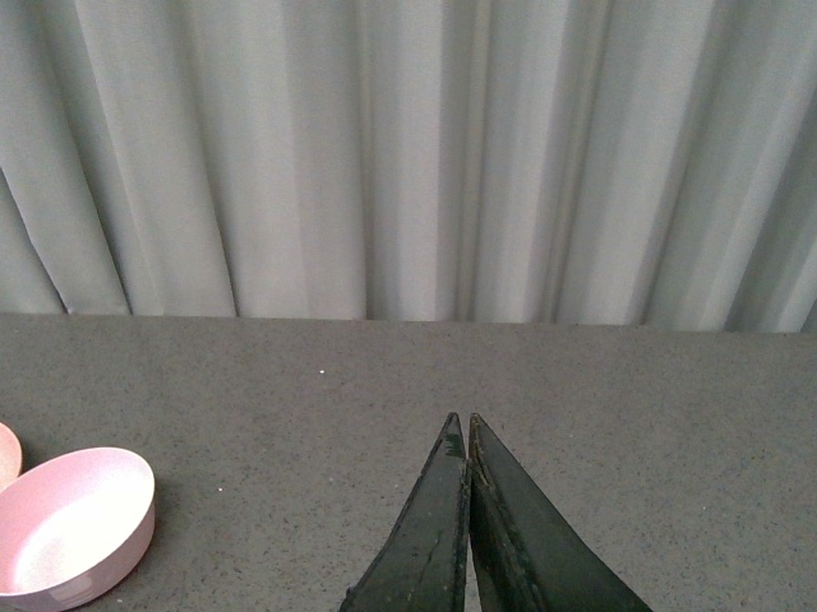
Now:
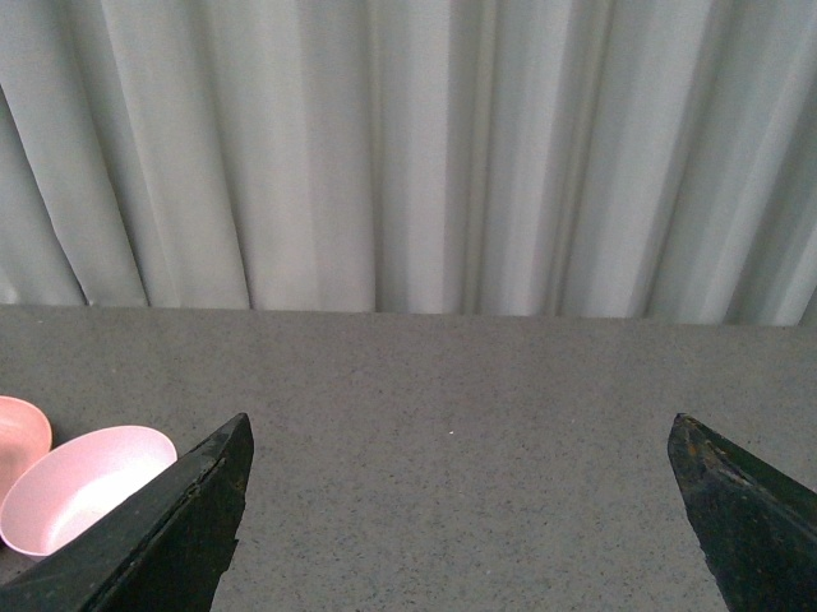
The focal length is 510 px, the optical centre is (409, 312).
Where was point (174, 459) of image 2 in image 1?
[152, 482]
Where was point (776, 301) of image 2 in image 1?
[777, 307]
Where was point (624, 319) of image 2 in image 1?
[622, 326]
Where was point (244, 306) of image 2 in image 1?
[230, 314]
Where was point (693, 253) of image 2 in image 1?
[693, 257]
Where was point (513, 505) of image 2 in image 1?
hidden
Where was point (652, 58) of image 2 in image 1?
[653, 57]
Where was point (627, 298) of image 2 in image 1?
[625, 305]
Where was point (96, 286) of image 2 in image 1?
[75, 293]
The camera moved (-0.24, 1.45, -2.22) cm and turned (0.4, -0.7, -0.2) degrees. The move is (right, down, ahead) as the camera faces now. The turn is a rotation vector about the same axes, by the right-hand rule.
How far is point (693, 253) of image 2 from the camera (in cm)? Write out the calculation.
In image 1: (693, 257)
Lens distortion: small
Corrected for the turn = (693, 257) rotated by (-0.4, 0.7, 0.2) degrees = (701, 261)
Shift in x = 701 - 693 = 8 px, too small to triangulate
Estimated depth ≈ 67.6 cm
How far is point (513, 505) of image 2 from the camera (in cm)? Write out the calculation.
In image 1: hidden, so can't triangulate
Estimated depth ≈ 42.7 cm
